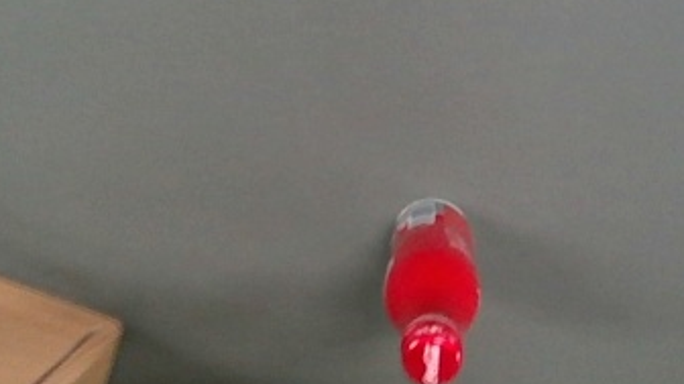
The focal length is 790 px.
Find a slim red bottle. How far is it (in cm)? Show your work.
Location: (430, 283)
Edge pixels: (385, 293), (479, 293)
Span in pixels = 479 − 385 = 94 px
Actual span ≈ 4.7 cm
Depth = focal length × actual span / span in pixels = 790 × 4.7 / 94 = 39.5 cm
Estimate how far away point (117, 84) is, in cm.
49.0
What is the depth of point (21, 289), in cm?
52.4
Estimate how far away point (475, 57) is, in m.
0.484
